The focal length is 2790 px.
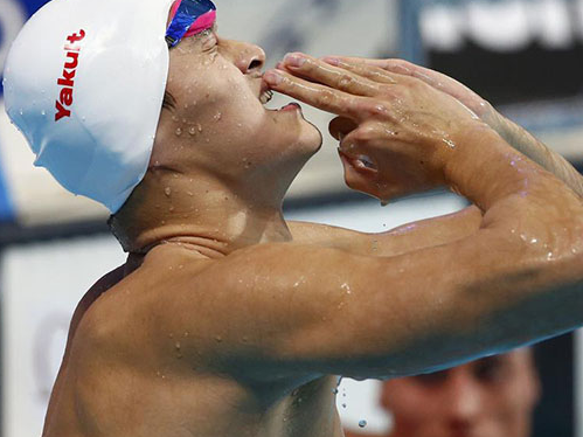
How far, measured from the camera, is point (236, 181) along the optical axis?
16.6 feet

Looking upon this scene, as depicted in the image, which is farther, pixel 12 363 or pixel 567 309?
pixel 12 363

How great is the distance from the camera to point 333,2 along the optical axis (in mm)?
12973

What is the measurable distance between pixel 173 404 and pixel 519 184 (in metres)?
0.69

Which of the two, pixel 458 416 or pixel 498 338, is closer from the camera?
pixel 498 338

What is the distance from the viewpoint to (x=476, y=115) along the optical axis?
496 centimetres

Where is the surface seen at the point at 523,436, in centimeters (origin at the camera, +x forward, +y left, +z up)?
(1176, -98, -92)

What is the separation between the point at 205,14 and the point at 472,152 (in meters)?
0.71

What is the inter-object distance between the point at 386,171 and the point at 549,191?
0.44 meters

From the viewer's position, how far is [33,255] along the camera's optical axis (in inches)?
450

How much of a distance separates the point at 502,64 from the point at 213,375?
10677 mm

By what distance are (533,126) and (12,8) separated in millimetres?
3045

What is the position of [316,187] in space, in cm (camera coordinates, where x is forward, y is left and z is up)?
(1217, -11, 14)

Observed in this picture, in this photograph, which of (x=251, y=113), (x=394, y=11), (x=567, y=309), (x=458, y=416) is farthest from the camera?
(x=394, y=11)

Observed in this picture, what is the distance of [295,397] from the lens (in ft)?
16.7

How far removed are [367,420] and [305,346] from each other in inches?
272

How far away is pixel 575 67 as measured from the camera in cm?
1501

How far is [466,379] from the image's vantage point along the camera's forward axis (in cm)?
1090

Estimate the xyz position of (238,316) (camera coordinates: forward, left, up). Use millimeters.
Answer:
(4415, 83, -154)

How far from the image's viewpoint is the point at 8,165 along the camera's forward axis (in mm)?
12507

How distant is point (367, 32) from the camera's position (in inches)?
513

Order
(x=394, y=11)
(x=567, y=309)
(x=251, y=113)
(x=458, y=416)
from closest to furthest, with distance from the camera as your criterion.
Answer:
1. (x=567, y=309)
2. (x=251, y=113)
3. (x=458, y=416)
4. (x=394, y=11)

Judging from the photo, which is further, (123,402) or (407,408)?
(407,408)
